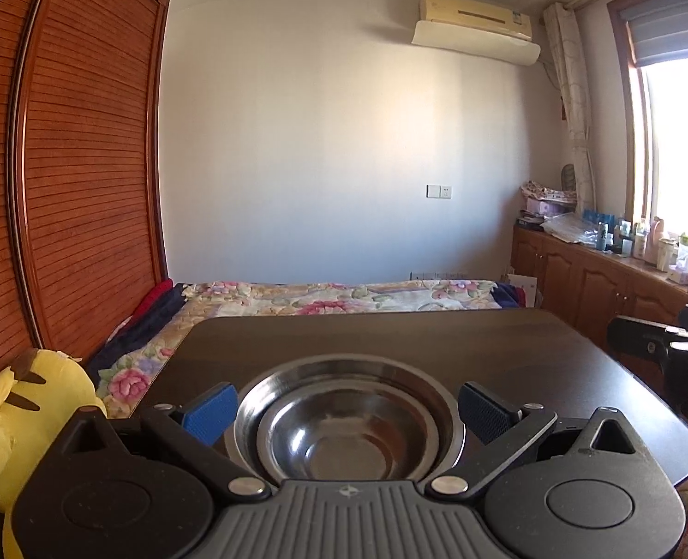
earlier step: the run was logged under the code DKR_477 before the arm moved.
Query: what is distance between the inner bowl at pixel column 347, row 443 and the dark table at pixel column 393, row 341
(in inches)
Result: 10.0
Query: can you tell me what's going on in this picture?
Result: a gripper is held over a dark table with nested shiny bowls on it, in a bedroom with a flowery bedspread and a bright window.
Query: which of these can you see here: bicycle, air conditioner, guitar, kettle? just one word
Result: conditioner
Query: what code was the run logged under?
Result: it was DKR_477
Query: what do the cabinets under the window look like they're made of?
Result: they look like they're made of wood.
